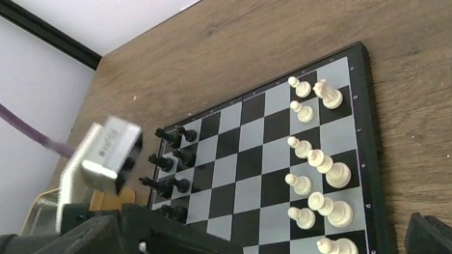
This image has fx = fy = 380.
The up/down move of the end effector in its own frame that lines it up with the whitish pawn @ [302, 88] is 0.069 meters down.
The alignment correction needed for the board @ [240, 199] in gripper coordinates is 0.019 meters to the left and 0.159 meters down.
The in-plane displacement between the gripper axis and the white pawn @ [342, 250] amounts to 0.056 meters to the right and 0.127 meters down.
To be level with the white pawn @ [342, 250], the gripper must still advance 0.118 meters.
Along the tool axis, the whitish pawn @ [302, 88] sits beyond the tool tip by 0.263 meters.
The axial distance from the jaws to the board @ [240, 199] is 0.209 meters.
